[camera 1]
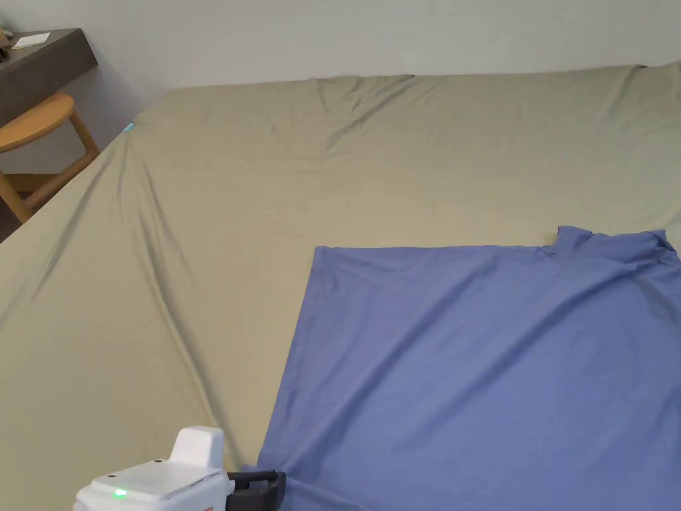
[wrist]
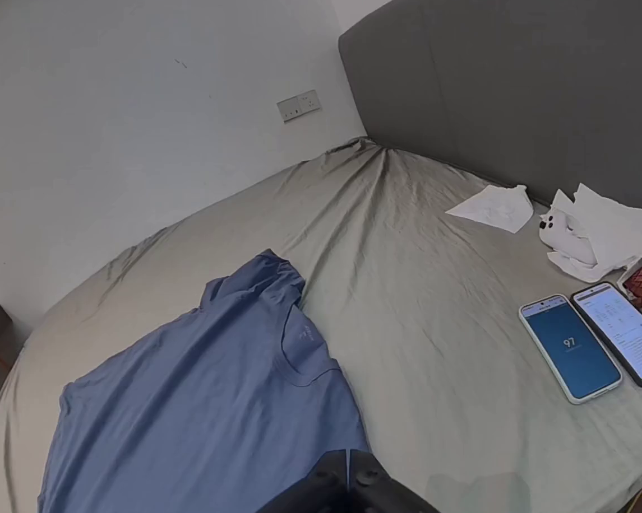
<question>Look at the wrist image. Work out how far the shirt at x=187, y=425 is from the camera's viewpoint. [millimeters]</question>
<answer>388 millimeters.</answer>
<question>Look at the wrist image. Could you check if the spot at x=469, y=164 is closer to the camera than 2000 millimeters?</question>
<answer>Yes.</answer>
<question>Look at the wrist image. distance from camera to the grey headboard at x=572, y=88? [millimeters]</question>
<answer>333 millimeters.</answer>
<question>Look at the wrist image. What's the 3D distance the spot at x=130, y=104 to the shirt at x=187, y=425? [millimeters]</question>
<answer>1347 millimeters.</answer>
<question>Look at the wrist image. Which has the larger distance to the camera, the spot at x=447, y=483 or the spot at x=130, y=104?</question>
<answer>The spot at x=130, y=104.</answer>
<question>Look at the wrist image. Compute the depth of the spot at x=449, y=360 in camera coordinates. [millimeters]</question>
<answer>334 millimeters.</answer>
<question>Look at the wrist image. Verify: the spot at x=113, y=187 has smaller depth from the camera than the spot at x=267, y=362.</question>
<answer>No.</answer>
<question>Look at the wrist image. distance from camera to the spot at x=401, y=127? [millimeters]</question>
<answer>1016 millimeters.</answer>
